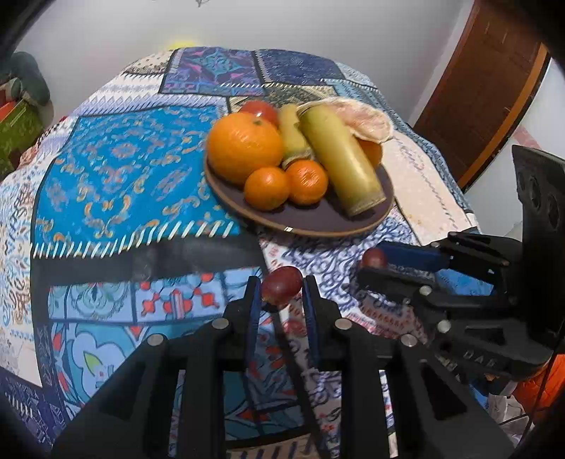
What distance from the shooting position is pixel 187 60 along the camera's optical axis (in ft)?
1.070

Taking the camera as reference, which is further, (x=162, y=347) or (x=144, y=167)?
(x=144, y=167)

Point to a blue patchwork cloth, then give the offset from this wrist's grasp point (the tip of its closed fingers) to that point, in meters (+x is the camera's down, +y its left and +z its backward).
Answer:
(123, 169), offset (-0.092, 0.159, -0.037)

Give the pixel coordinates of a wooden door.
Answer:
(484, 92)

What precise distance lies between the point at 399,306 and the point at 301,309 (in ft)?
0.275

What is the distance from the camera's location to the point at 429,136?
5.283 ft

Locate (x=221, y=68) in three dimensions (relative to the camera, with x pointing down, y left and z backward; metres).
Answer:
(-0.346, 0.136, -0.365)

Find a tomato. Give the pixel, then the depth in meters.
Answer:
(259, 110), 0.201 meters

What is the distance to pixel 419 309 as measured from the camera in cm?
9.4

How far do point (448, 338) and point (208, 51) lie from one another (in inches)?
24.49

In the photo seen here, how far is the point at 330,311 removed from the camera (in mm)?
86

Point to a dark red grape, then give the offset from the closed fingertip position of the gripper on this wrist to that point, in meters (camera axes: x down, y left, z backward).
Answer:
[281, 287], offset (-0.003, 0.001, 0.016)

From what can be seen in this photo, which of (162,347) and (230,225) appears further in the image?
(230,225)

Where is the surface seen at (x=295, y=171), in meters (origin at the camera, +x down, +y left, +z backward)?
(-0.045, -0.009, -0.169)

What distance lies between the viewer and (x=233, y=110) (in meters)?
0.304

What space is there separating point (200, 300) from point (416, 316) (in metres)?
0.131

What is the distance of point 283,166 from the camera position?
0.184 metres

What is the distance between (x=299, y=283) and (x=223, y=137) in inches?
4.58

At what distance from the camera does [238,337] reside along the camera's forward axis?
7.4 centimetres

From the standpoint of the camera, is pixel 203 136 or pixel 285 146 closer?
pixel 285 146

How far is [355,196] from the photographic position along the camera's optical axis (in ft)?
0.534

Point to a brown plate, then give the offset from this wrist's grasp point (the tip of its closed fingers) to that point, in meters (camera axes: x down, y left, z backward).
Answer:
[317,231], offset (-0.032, -0.024, -0.022)

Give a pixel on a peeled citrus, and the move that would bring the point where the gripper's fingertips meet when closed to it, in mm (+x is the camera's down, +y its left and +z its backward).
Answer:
(367, 119), offset (-140, -82, -52)
